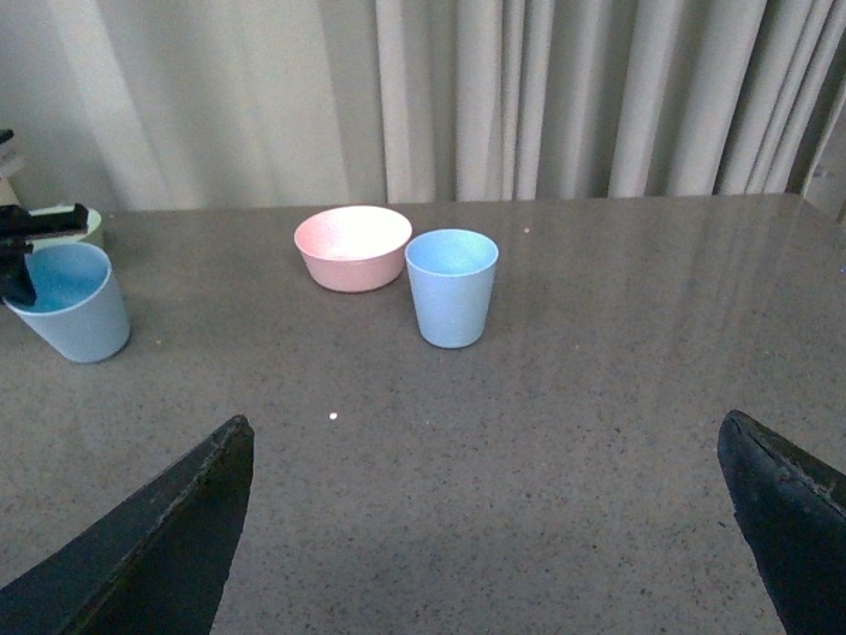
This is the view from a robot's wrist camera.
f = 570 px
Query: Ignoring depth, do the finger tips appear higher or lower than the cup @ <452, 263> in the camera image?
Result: lower
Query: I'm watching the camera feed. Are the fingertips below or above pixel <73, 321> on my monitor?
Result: below
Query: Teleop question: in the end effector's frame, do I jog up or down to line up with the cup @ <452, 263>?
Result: down
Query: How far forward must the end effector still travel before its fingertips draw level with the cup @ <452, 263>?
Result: ~378 millimetres
